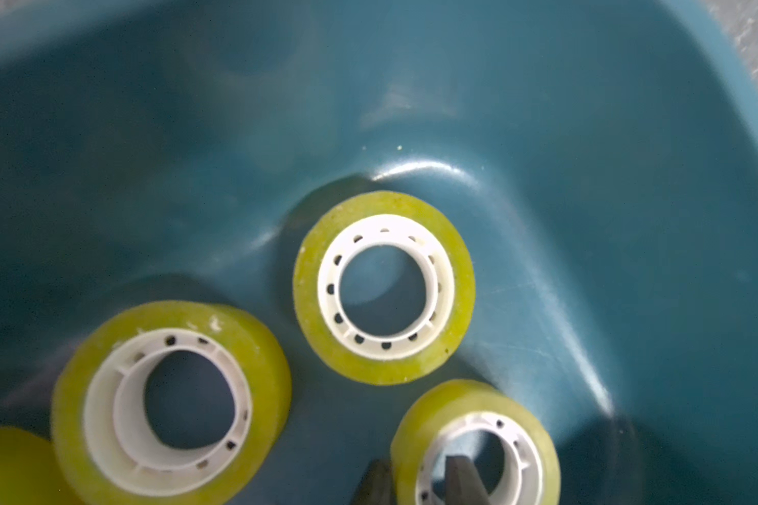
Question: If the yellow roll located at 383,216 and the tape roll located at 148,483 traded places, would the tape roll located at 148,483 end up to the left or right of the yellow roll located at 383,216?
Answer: Right

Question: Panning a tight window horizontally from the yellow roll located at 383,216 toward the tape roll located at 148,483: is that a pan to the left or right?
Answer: Left

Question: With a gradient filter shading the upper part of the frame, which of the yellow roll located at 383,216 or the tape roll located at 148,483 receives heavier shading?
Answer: The yellow roll

